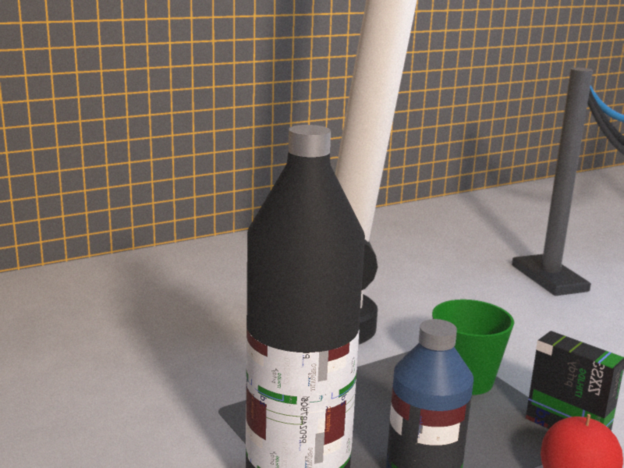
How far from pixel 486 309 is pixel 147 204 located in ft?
1.71

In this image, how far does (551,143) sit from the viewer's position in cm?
154.9

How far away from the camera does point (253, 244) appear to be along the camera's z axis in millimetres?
587

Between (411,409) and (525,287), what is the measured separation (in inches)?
19.03

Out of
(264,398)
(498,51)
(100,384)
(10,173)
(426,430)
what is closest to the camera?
(264,398)

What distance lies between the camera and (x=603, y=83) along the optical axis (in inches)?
61.70

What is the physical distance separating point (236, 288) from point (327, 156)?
50.5cm

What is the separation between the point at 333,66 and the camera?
1.24 meters

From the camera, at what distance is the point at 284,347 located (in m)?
0.60

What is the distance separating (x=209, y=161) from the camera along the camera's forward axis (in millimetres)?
1182

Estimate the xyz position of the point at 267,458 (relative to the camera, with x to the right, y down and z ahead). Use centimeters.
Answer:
(-3.5, 17.6, 63.7)

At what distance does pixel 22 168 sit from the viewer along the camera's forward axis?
1046 mm

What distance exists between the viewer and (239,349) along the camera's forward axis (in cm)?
90.8

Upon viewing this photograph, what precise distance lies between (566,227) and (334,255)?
60.8cm

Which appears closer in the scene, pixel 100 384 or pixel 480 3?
pixel 100 384

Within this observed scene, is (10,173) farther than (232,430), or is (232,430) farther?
(10,173)

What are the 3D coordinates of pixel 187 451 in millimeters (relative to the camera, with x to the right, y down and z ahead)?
(-112, 196, 733)
